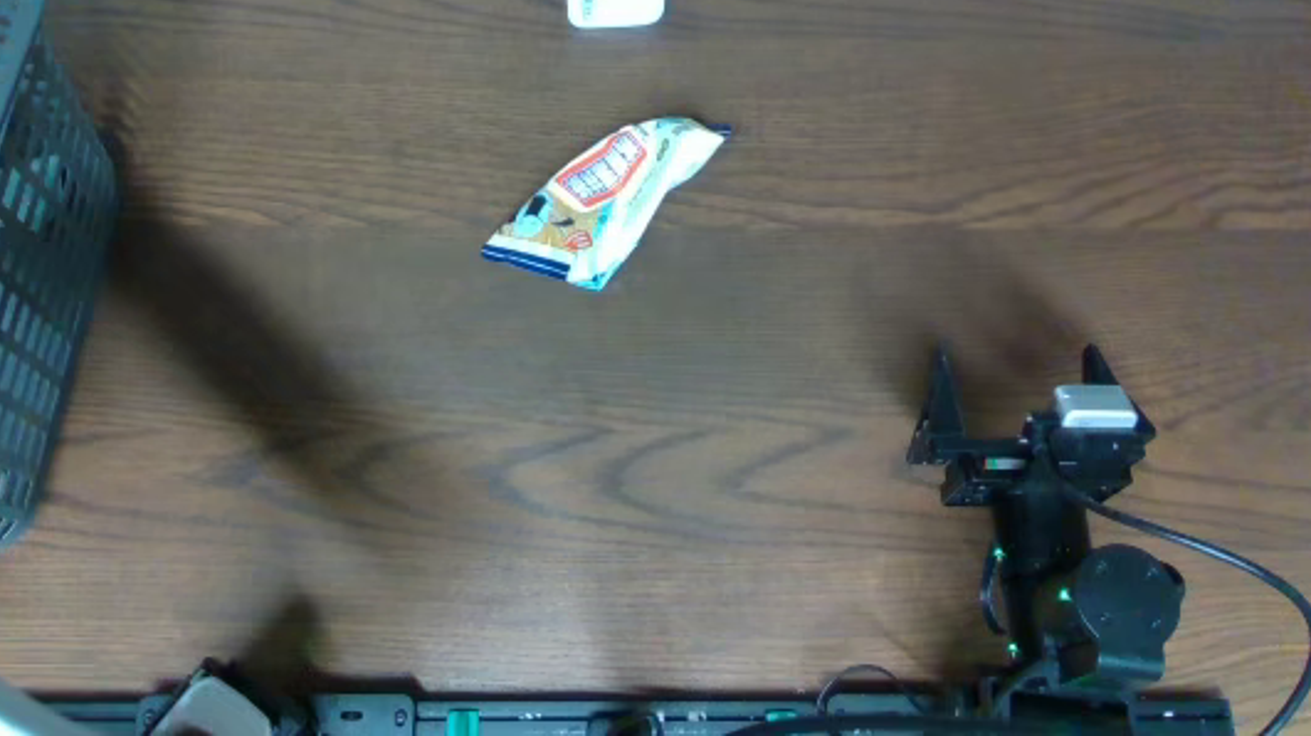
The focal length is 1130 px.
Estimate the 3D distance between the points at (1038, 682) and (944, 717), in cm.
10.8
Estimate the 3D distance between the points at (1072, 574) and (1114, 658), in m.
0.045
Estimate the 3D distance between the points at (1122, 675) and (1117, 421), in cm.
18.6
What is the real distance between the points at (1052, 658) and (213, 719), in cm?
47.7
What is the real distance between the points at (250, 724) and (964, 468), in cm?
45.8
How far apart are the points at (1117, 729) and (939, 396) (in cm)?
21.3
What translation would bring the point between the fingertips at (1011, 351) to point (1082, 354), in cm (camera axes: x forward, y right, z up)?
-0.2, 4.7, -0.2
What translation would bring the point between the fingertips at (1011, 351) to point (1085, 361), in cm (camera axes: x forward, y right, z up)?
-0.6, 4.7, -0.6
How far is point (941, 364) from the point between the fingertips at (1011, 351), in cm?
5.5
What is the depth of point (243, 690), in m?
0.700
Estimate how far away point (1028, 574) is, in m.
0.683
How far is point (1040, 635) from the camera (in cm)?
65.9
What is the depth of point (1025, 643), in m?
0.666
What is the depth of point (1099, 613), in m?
0.589
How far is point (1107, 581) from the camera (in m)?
0.596
